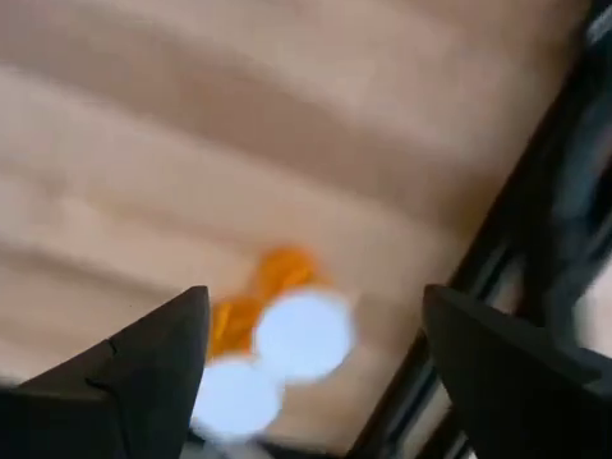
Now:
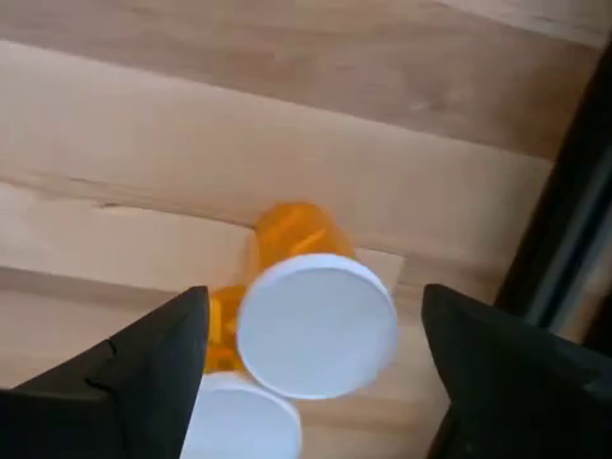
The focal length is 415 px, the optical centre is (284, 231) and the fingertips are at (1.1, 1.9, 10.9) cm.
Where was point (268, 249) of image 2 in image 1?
[267, 277]
